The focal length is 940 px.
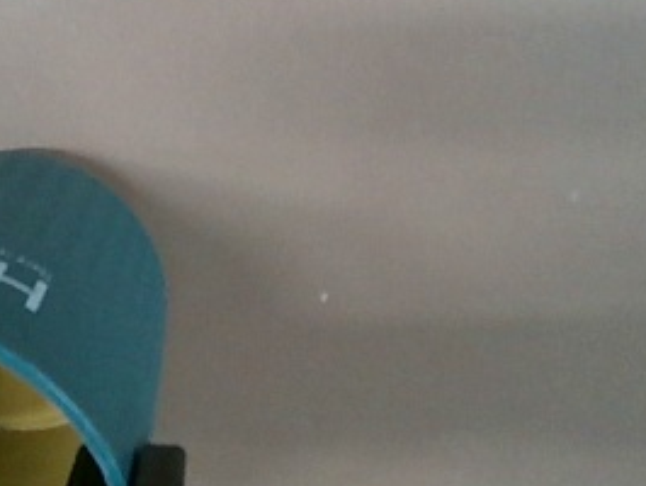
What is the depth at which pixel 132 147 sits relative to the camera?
0.733ft

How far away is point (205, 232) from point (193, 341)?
0.097 feet

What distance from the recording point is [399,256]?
0.238m

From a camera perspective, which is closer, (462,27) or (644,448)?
(462,27)

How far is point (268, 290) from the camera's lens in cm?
23.8

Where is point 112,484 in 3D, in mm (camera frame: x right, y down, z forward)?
(-32, 36, 141)

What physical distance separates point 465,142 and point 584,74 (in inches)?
1.23

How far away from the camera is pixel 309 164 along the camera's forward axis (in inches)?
8.99

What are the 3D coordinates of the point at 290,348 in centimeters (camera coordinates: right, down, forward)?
(-0.9, 2.7, 24.4)

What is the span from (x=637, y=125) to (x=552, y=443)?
0.280ft

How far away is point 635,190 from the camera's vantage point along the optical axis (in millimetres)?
237

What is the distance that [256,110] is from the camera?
22.3cm

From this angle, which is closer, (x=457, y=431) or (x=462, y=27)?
(x=462, y=27)

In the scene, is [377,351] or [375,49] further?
[377,351]

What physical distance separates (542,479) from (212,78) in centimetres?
13.7

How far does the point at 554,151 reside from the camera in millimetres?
232

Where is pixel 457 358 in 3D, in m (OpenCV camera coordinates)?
(0.033, 0.029, 0.248)

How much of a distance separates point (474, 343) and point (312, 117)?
0.072 m

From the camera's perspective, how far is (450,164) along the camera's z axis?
23.1cm

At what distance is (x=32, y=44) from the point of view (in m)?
0.213

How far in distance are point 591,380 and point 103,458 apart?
0.496ft
